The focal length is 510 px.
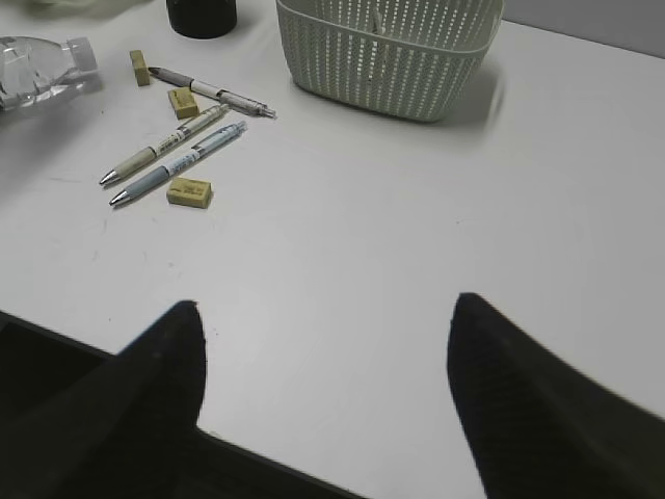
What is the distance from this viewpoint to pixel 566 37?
63.2 centimetres

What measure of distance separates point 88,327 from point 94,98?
10.03 inches

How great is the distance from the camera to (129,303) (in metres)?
0.372

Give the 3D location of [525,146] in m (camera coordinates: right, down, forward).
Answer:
(0.187, -0.082, 0.502)

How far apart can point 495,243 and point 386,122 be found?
0.170 m

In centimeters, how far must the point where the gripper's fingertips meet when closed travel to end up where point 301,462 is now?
22.5

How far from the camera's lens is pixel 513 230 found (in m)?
0.435

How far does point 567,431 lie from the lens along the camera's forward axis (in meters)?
0.069

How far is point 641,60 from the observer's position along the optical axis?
61.0 centimetres

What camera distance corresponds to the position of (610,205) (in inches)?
18.10

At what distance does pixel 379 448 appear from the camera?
1.049 ft

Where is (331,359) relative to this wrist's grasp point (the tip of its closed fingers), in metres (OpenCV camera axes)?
(-0.001, 0.064, 0.232)

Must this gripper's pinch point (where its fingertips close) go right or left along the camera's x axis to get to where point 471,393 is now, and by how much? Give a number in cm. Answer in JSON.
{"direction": "right", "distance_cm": 3.0}

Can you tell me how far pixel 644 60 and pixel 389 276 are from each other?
0.455 meters

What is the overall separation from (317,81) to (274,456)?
0.348m

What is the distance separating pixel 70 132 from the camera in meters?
0.475

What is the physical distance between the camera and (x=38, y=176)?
0.440 m

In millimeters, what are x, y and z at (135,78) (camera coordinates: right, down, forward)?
(-205, -155, 528)

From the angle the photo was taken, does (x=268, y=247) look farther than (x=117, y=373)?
Yes

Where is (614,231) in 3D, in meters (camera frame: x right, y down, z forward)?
(0.240, 0.002, 0.441)

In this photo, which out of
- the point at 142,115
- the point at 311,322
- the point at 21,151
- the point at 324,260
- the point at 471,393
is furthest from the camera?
the point at 142,115

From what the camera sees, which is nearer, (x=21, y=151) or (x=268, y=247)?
(x=268, y=247)

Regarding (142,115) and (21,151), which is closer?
(21,151)

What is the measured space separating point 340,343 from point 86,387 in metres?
0.288

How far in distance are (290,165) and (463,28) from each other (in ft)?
0.838

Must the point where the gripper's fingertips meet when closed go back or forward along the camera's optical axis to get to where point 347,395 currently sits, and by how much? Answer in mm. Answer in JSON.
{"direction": "forward", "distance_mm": 218}

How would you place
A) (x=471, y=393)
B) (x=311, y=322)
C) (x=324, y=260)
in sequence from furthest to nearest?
(x=324, y=260), (x=311, y=322), (x=471, y=393)
